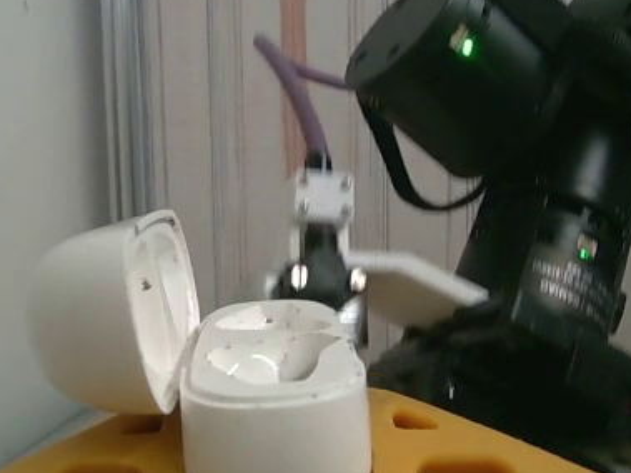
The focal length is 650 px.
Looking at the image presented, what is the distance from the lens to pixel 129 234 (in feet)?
0.25

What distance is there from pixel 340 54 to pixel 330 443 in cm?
77.1

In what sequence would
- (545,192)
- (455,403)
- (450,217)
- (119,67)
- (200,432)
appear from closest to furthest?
(200,432) → (455,403) → (545,192) → (450,217) → (119,67)

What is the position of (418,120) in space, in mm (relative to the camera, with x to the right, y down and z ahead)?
(36, -41, 228)

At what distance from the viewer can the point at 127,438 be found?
3.10 inches

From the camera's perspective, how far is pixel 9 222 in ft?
2.62

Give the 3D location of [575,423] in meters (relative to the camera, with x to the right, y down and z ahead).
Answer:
(0.076, 0.055, 0.200)

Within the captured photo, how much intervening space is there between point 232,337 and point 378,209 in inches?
29.40

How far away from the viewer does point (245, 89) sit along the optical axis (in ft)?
2.77

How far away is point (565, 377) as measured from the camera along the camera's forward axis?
0.19 m

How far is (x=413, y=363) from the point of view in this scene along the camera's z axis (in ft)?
0.74

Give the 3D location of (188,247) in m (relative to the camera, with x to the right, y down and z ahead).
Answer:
(-0.179, 0.015, 0.913)

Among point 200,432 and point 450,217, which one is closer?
point 200,432

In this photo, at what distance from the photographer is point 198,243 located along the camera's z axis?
0.91m

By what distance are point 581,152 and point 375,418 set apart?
19.2 cm

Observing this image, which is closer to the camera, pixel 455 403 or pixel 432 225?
pixel 455 403

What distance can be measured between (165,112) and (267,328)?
85.2 centimetres

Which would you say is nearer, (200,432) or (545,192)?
(200,432)

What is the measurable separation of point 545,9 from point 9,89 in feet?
2.37

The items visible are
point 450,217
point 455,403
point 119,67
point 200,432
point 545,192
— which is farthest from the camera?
point 119,67

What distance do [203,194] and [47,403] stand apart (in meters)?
0.36

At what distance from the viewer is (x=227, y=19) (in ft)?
2.74

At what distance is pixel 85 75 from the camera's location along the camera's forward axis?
0.91 meters
